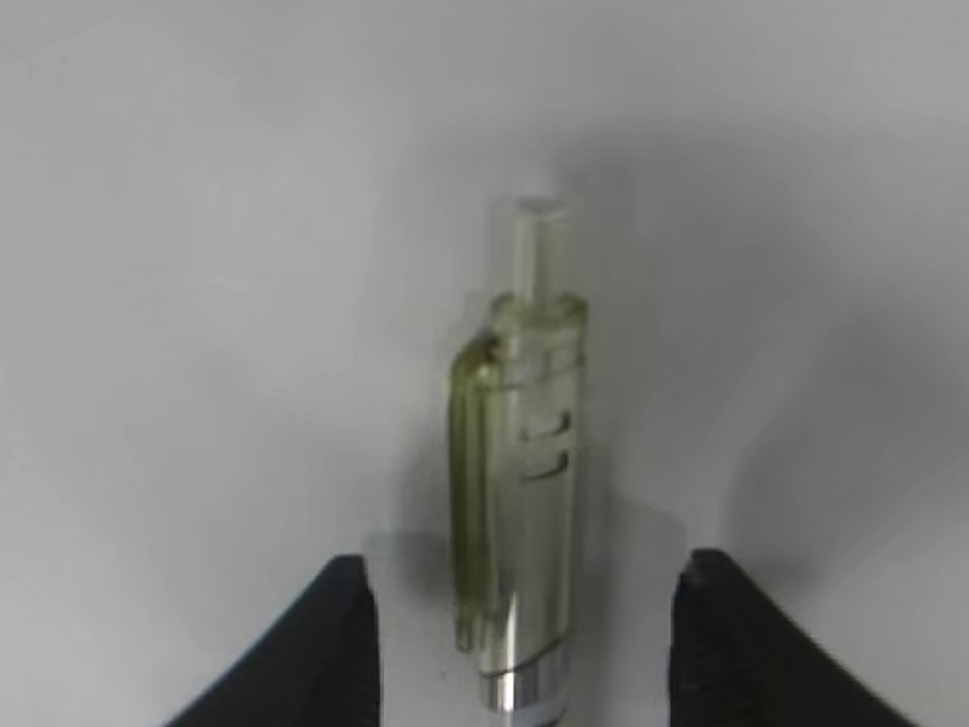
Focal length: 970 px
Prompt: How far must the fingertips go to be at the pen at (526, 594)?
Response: About 6 millimeters

